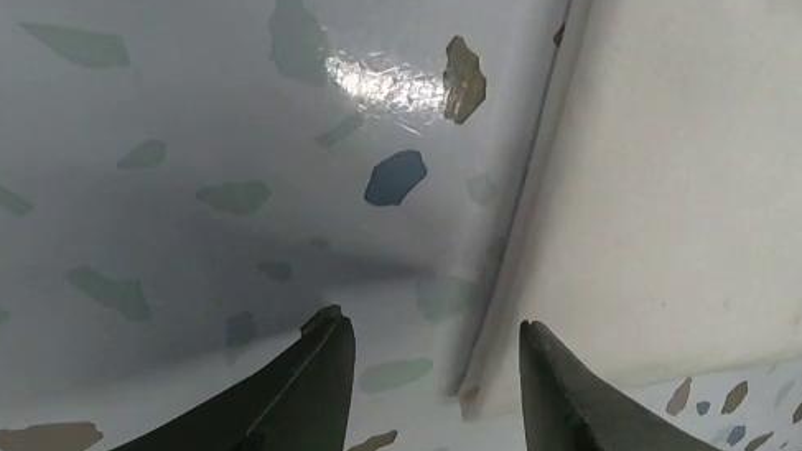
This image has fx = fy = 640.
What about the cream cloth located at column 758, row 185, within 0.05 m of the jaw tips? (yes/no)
no

